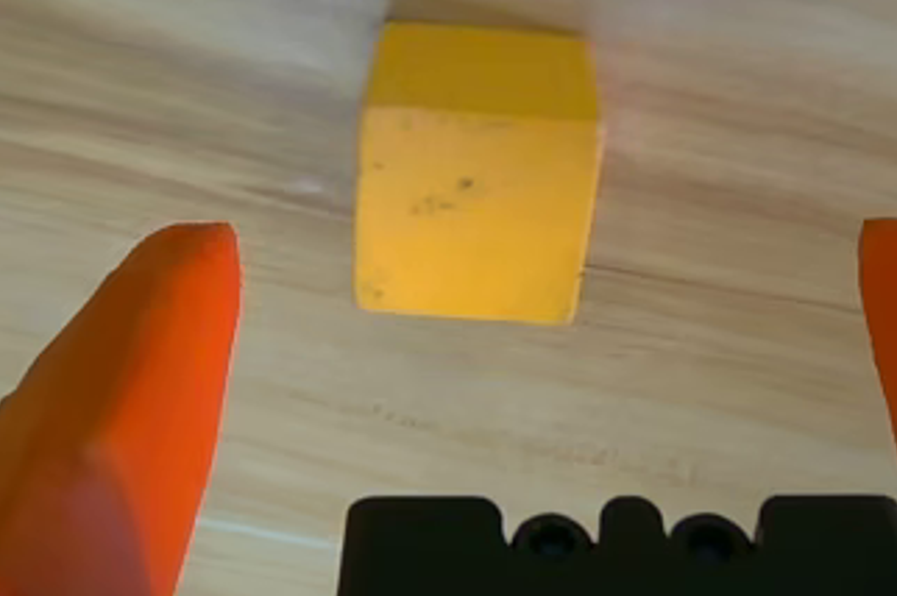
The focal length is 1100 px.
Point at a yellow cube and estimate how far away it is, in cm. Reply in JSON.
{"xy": [480, 135], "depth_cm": 17.6}
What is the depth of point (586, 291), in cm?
23.7
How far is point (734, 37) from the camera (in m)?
0.208
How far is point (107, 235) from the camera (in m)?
0.229
